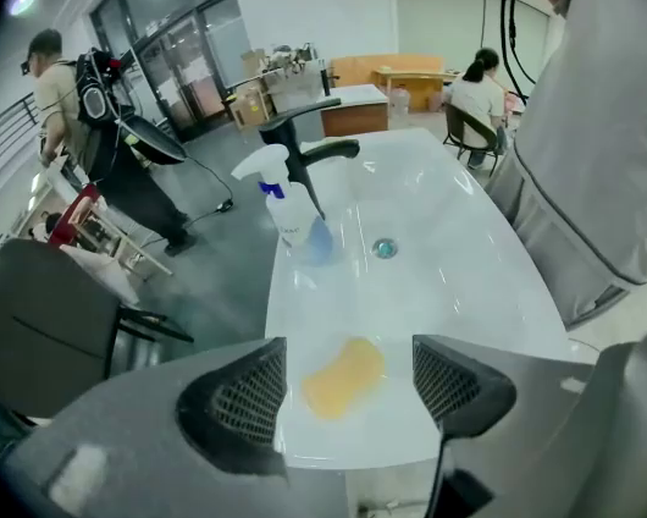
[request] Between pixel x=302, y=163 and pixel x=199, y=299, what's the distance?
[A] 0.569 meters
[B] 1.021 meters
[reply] B
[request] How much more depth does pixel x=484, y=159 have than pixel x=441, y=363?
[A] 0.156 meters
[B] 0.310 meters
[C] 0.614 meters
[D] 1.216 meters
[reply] D
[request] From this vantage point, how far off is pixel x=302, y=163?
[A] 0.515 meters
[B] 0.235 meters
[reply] B
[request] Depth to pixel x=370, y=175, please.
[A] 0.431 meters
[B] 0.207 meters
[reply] A
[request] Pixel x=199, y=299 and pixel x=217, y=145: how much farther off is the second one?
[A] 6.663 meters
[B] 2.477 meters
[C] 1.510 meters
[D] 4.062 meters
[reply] C
